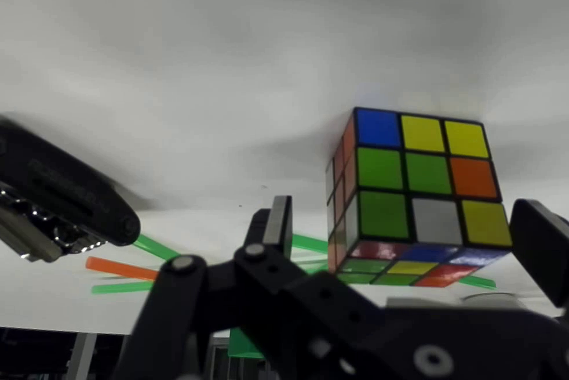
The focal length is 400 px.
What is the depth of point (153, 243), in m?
0.27
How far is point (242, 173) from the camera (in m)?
0.19
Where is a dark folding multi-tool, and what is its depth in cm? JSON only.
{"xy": [54, 194], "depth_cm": 16.6}
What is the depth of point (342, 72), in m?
0.13
